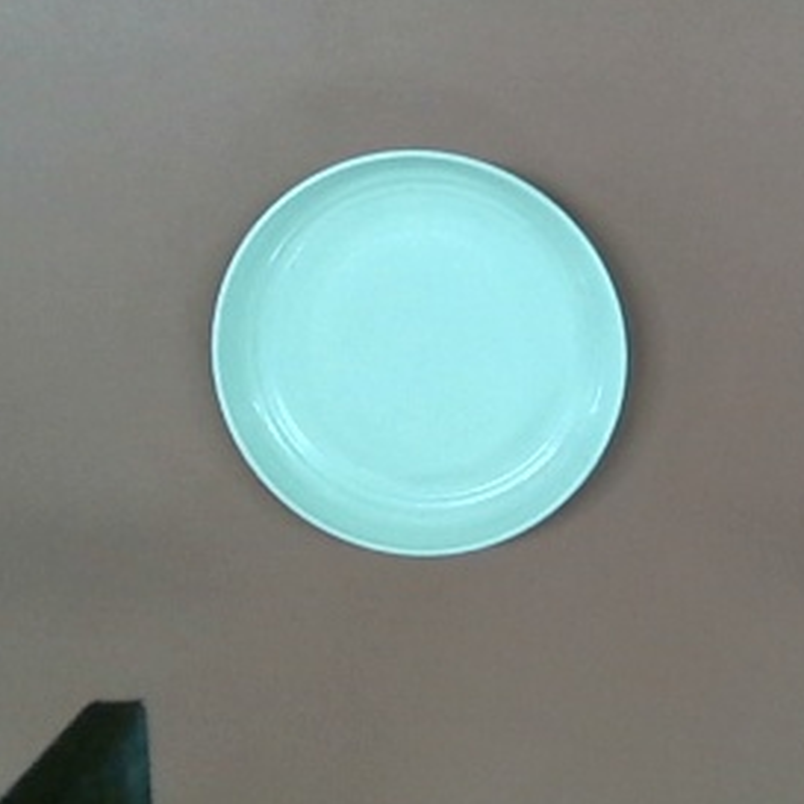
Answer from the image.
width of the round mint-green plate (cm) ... 19.8
